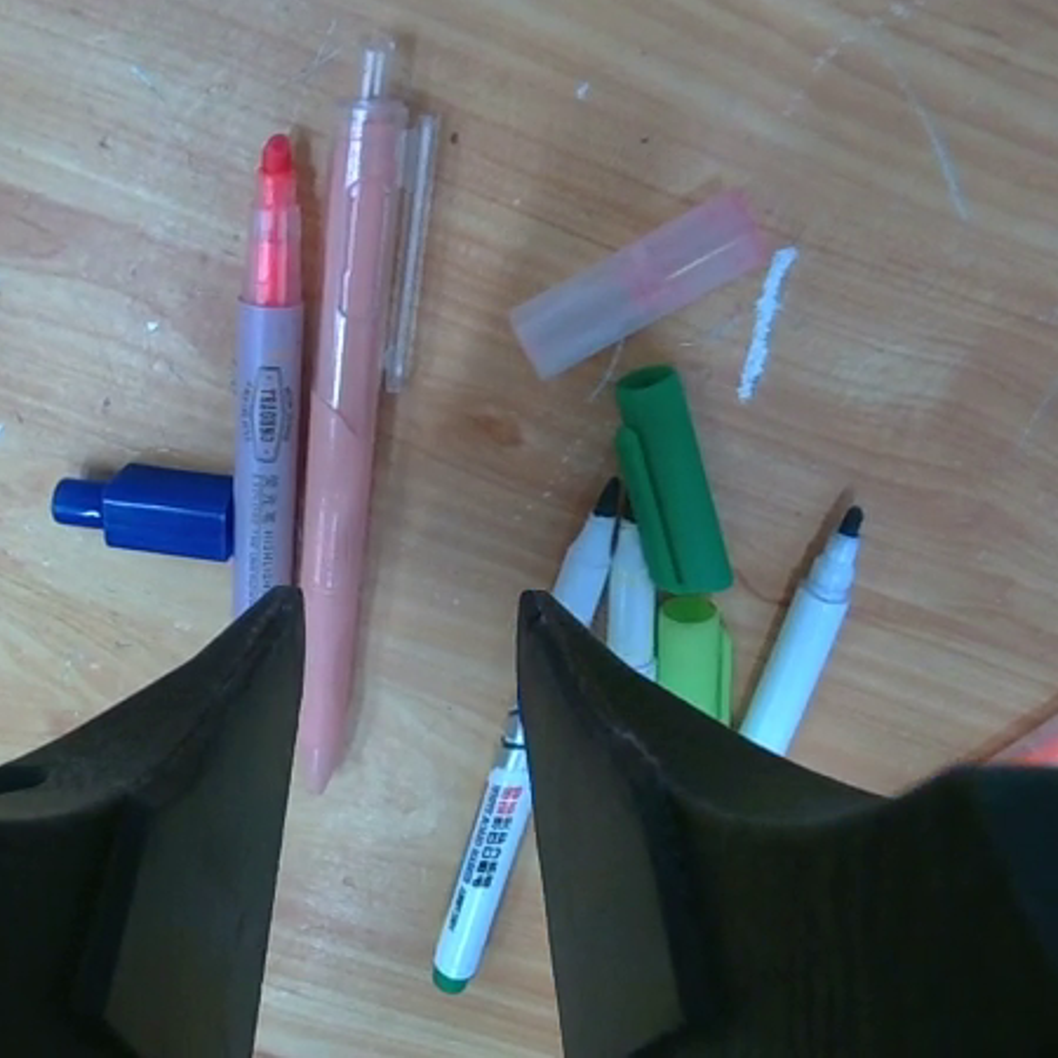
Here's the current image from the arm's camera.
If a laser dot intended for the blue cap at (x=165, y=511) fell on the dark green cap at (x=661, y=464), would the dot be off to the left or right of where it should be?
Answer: right
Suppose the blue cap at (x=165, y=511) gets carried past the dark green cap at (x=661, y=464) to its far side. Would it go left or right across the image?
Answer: right
